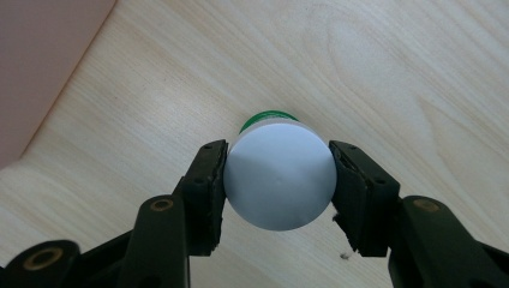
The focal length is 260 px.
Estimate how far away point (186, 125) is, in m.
0.157
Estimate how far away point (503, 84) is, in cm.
15.0
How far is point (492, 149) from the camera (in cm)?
15.8
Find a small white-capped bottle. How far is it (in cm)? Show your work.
Location: (280, 178)
Edge pixels: (248, 222), (310, 129)
Size in the image = √((310 - 248)² + (222 - 129)²) = 112 px
True size ≈ 3.7 cm
Distance from the camera = focal length × true size / size in the image = 260 × 3.7 / 112 = 8.6 cm
